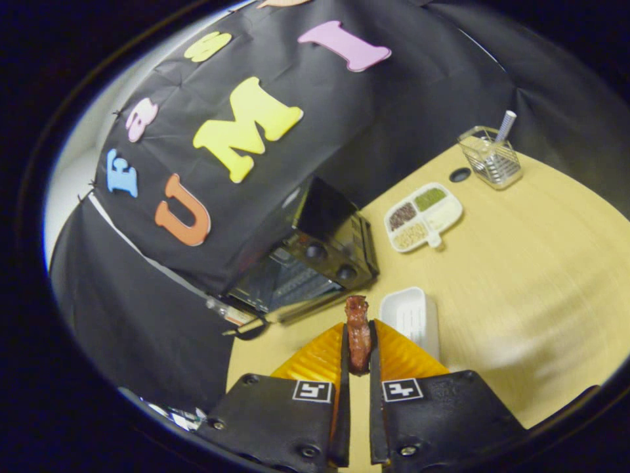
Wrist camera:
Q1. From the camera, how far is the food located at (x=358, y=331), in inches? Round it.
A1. 4 in or so.

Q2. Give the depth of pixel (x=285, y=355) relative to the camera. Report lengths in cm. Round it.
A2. 46 cm, roughly.

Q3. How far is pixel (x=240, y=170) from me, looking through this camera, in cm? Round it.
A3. Depth: 68 cm.

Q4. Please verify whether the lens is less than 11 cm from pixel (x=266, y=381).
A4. yes

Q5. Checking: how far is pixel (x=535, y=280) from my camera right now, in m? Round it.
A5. 0.14 m or so.

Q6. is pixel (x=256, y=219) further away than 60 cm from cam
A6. yes

